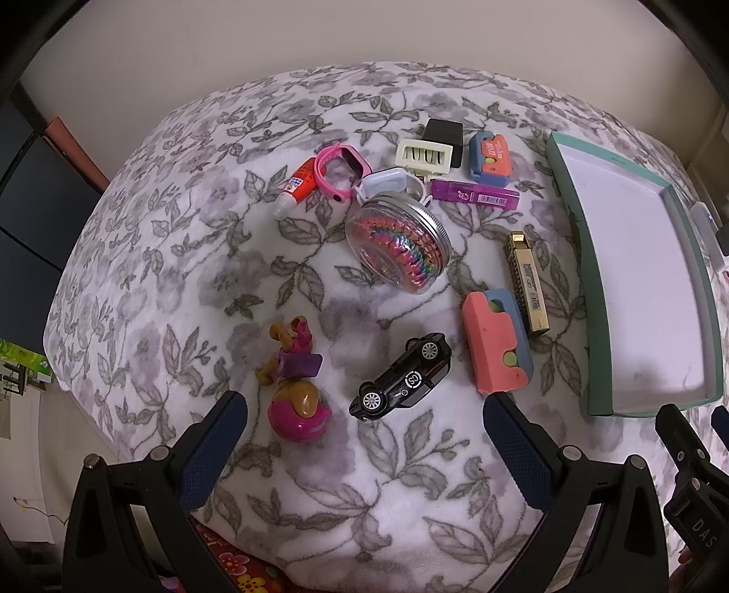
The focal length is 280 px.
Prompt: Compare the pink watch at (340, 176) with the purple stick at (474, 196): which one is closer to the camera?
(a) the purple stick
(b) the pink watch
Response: a

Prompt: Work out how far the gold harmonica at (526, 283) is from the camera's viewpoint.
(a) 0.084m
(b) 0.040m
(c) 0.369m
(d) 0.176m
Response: d

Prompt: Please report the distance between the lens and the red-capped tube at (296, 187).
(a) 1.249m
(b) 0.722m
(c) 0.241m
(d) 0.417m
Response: c

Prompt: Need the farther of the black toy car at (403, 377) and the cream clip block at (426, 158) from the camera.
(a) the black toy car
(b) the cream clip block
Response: b

